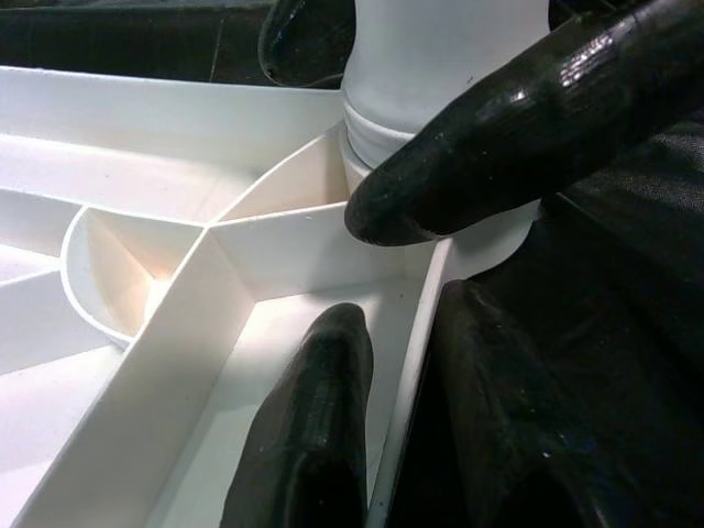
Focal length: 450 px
depth of point (306,293)
(Unit: mm) Leave out the unit. Answer: 145
If you measured straight from point (316,144) to point (306,293) with a ruler, what would you get in mm? Leave out the unit. Answer: 48
Can you tell me which is farther away, point (664,25) or point (325,239)? Answer: point (325,239)
How much distance lies between point (139,47) and point (664,25), point to point in mm? Leave out the unit. Answer: 258
Which is the more distant of point (488,89) and point (187,26)? Answer: point (187,26)
Please determine how far apart point (325,239) and point (488,89) are. (Unit: mm) Leave out the unit. Answer: 70
